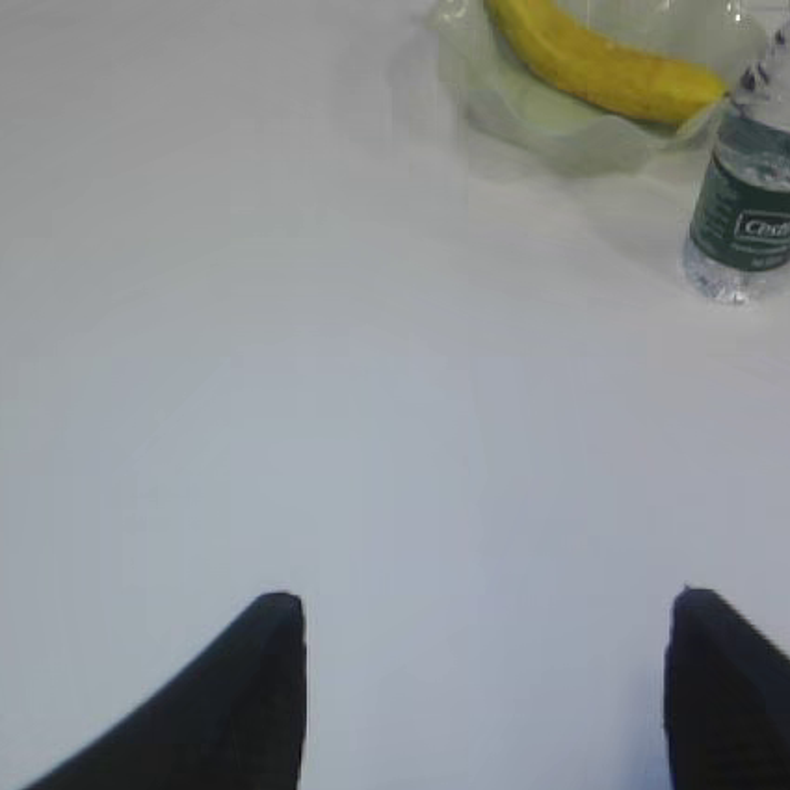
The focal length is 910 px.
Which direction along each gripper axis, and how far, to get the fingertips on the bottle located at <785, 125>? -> right 143 mm, then up 45 mm, then forward 349 mm
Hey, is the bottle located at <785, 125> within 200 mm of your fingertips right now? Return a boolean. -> false
